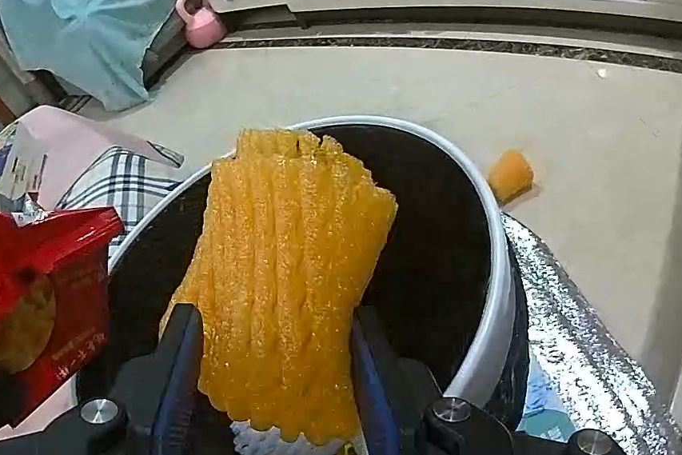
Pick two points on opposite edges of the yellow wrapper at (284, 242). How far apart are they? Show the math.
Physical span: about 7.3 cm
Edge pixels: (253, 428), (303, 132)
Span in the image = sqrt((303 - 253)^2 + (428 - 132)^2) = 300 px
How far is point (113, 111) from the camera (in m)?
1.98
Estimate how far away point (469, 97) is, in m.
0.98
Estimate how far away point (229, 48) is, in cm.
183.8
